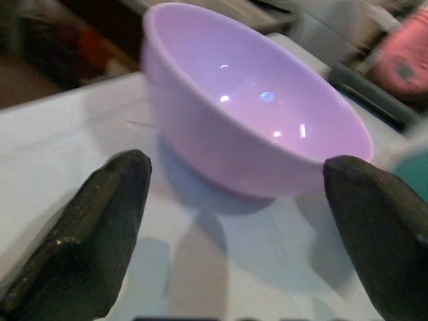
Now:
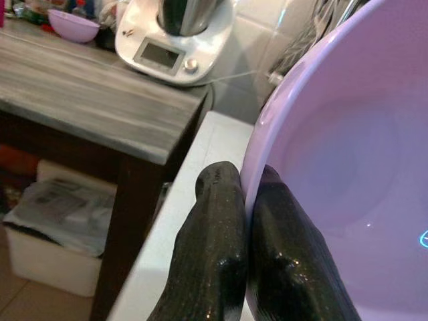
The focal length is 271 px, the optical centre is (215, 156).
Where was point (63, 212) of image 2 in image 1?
hidden
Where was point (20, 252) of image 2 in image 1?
hidden
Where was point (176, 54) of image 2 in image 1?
out of view
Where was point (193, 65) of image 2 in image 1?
out of view
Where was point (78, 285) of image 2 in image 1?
hidden
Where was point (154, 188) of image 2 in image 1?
hidden
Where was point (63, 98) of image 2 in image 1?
out of view
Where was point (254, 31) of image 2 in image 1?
out of view
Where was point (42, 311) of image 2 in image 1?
hidden
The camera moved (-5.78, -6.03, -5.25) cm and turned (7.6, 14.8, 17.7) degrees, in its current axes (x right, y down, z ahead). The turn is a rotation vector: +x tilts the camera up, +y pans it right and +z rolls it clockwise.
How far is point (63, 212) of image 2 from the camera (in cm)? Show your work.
Same point in image 1: hidden, so can't triangulate
Estimated depth ≈ 80.7 cm
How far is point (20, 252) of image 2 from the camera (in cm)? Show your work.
Same point in image 1: hidden, so can't triangulate
Estimated depth ≈ 80.6 cm
